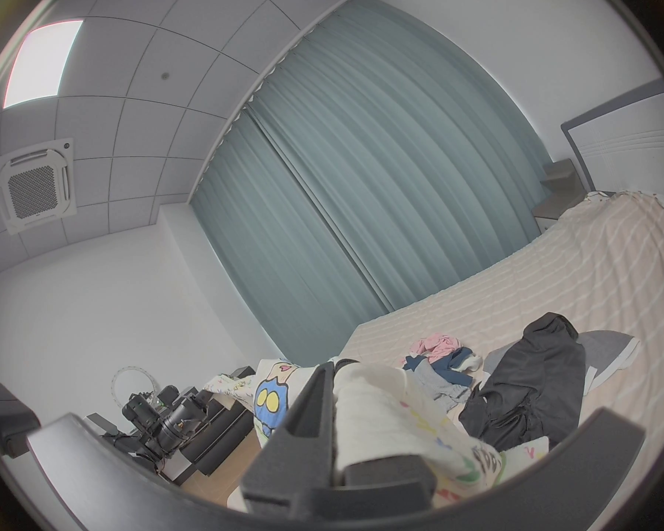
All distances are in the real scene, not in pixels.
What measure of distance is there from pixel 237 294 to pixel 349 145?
2137 mm

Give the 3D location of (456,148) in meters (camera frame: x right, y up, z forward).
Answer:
(0.864, 0.804, 1.050)

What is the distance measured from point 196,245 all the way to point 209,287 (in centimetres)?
62.4

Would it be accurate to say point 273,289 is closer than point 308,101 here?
No

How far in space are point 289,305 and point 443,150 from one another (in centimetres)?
200.3

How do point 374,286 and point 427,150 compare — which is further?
point 374,286

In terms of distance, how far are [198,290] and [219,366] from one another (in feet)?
3.128

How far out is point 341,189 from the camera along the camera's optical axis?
1475 millimetres

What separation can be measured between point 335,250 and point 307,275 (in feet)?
1.325

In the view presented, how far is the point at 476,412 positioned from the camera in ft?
1.188

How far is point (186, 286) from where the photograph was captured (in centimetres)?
210.2

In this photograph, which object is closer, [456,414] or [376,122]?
[456,414]

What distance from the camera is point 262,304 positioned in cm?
223.8

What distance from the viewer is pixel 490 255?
3.797ft

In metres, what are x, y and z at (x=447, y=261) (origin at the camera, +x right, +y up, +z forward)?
(0.870, 0.025, 1.307)

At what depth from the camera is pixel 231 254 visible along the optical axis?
2.236 metres

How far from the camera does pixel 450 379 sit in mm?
473

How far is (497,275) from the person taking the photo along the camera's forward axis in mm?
828

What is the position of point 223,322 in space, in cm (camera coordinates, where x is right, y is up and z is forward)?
(-127.3, -66.9, 202.0)

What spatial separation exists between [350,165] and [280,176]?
2.241 ft

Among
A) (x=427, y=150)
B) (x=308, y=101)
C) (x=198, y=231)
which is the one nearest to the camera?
(x=427, y=150)

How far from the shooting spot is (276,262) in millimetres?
1965

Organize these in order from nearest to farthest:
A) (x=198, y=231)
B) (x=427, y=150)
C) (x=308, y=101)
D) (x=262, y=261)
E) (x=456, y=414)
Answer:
(x=456, y=414) < (x=427, y=150) < (x=308, y=101) < (x=262, y=261) < (x=198, y=231)
